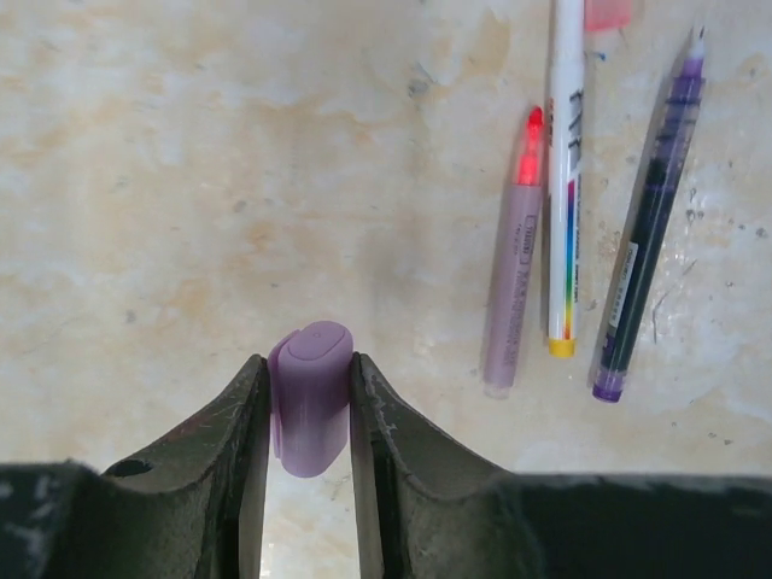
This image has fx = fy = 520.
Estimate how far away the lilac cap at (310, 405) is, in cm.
14.2
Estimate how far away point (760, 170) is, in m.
0.16
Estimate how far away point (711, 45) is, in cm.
15.8
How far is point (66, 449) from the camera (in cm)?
29.5
